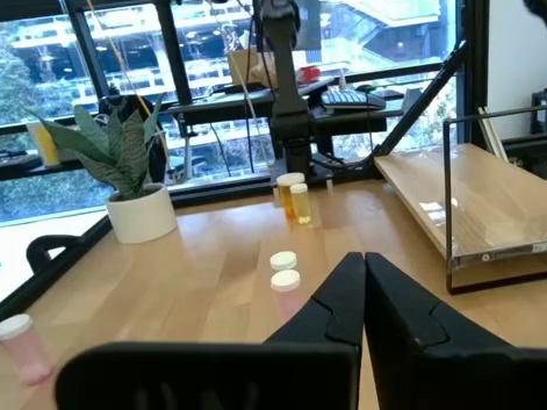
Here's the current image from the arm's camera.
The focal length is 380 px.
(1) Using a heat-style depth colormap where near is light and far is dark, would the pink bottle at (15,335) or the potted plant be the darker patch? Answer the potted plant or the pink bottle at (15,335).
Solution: the potted plant
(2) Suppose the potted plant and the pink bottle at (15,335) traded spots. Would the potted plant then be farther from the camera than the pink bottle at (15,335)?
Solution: no
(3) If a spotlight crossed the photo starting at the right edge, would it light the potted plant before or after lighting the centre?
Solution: after
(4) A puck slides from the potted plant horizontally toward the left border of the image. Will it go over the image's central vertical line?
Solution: no
